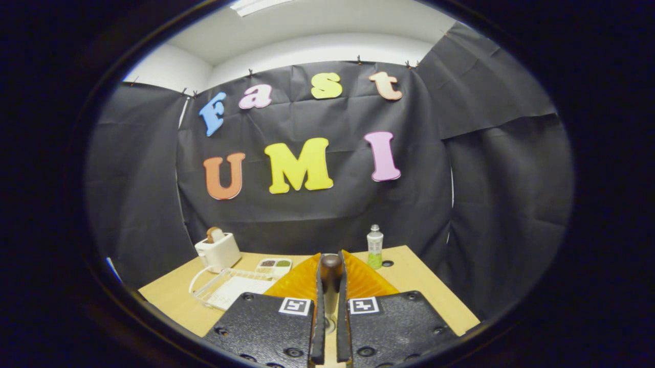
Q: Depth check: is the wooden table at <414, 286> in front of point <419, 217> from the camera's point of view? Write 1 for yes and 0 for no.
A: 1
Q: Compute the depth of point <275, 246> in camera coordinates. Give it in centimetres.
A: Around 86.0 cm.
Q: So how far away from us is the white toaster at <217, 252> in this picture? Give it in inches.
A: Close to 19.8 in.
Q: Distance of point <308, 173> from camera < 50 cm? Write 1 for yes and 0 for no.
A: 0
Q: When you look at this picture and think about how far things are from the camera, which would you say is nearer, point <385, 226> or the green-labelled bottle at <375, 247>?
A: The green-labelled bottle at <375, 247>, I think.
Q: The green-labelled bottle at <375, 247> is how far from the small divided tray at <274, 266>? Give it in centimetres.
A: Best guess: 44.3 cm.
